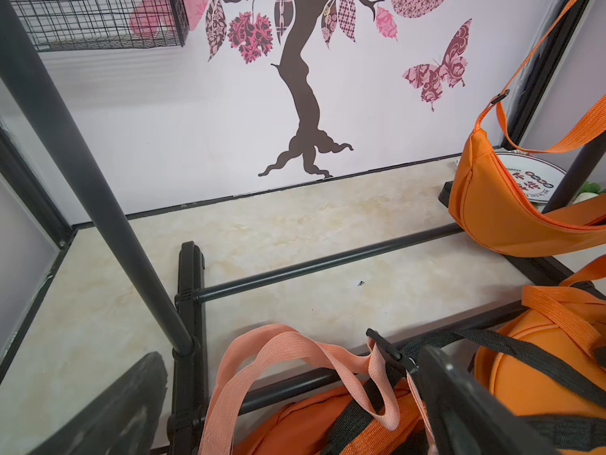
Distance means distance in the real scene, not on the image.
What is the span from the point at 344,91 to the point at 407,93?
0.170 meters

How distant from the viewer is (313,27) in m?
0.522

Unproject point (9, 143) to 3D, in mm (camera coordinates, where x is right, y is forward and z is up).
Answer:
(-530, 455, 141)

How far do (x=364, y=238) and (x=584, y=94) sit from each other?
2.091 feet

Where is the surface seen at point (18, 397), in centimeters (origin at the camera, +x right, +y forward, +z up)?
(-37.1, 34.4, -20.6)

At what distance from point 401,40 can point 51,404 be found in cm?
84.0

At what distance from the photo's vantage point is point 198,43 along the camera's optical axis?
1.558ft

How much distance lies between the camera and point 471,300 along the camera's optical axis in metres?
0.450

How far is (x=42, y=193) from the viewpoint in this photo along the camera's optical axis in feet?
1.694

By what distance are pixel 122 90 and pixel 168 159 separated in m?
0.145

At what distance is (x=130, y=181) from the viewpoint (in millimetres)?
576

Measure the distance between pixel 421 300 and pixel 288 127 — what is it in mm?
433

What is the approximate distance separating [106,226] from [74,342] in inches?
12.23

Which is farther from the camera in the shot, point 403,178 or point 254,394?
point 403,178

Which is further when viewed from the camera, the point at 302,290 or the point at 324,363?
the point at 302,290

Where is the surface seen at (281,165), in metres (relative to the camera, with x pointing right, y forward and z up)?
(-0.056, 0.673, 0.147)

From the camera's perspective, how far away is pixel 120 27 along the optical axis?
41.8 centimetres

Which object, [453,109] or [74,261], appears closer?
[74,261]

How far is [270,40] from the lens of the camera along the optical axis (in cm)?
51.2

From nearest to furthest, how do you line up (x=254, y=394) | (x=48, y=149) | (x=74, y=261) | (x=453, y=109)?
(x=48, y=149)
(x=254, y=394)
(x=74, y=261)
(x=453, y=109)

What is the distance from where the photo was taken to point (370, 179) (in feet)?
2.272

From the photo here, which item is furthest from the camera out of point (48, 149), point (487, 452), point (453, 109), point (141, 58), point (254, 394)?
point (453, 109)

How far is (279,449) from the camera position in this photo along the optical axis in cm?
27.3
